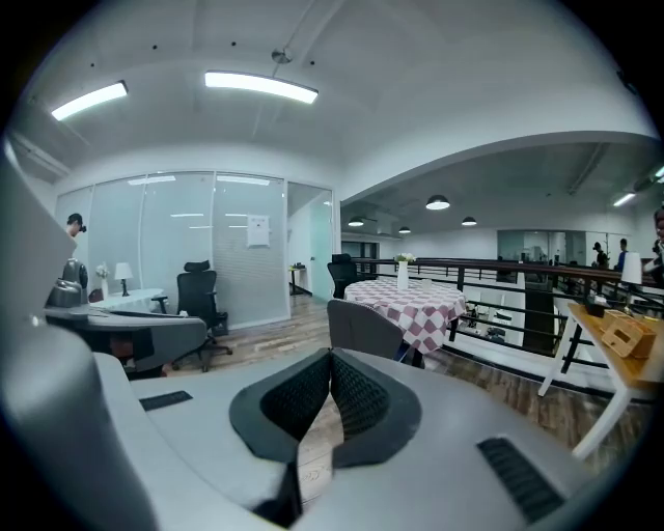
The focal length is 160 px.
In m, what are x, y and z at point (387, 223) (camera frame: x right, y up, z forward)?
(2.300, 1.962, 6.215)

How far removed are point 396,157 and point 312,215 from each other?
2207mm

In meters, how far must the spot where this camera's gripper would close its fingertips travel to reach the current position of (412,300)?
1.008

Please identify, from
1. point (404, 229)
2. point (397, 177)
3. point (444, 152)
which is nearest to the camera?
point (444, 152)

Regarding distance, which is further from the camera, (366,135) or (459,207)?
(459,207)

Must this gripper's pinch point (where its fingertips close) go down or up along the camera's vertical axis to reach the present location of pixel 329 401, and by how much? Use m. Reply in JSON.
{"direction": "down", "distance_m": 0.935}

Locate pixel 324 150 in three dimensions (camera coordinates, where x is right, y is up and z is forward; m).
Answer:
(-0.164, 2.357, 2.650)

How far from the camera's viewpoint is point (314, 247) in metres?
3.547

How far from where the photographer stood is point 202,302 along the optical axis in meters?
1.404

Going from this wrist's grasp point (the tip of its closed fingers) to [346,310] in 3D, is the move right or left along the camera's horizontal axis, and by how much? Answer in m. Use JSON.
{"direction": "right", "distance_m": 0.074}

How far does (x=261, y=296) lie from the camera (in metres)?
2.305

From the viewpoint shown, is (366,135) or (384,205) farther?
(384,205)

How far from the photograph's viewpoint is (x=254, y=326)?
224.2 cm

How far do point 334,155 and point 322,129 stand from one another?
61.9 centimetres

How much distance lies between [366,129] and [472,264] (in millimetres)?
2725

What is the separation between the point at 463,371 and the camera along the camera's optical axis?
1.033 m

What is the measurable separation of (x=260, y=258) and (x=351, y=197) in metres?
1.928

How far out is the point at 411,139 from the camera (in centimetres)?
157.5

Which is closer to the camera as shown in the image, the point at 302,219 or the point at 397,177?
the point at 397,177

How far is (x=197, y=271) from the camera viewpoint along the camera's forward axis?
1612mm

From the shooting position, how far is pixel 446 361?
4.044ft

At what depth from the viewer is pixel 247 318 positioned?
7.191 feet

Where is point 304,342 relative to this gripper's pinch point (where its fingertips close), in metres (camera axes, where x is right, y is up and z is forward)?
(-0.339, -0.844, 1.718)

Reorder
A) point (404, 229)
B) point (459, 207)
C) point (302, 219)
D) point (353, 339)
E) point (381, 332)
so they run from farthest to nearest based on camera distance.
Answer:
1. point (404, 229)
2. point (459, 207)
3. point (302, 219)
4. point (353, 339)
5. point (381, 332)

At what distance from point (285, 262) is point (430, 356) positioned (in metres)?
2.335

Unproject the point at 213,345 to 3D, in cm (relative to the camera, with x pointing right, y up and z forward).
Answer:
(-135.8, -86.1, 143.0)

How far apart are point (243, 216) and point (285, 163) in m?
1.177
